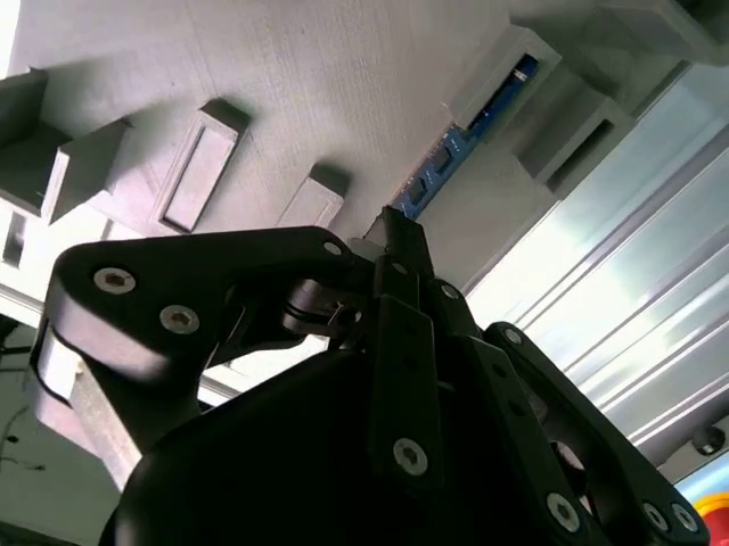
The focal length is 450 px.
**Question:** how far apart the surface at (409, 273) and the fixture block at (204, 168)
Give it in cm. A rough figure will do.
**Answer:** about 10 centimetres

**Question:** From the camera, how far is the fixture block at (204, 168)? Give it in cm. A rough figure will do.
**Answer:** about 18 centimetres

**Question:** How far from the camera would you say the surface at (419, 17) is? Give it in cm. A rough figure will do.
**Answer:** about 16 centimetres

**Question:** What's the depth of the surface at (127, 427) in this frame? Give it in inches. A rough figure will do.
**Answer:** about 3 inches

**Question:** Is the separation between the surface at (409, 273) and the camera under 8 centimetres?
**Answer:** no

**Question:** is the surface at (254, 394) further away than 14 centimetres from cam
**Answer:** no

